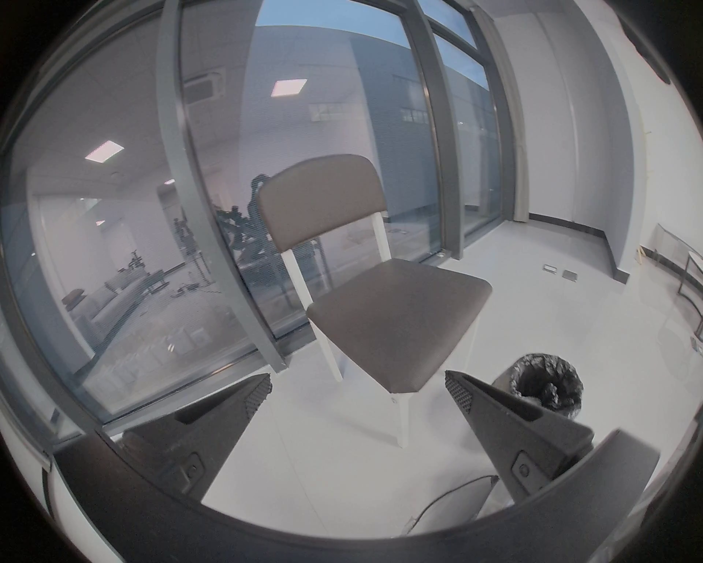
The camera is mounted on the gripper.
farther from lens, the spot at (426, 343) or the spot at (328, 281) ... the spot at (328, 281)
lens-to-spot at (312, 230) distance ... 47.7cm
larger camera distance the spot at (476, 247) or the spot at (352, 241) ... the spot at (476, 247)
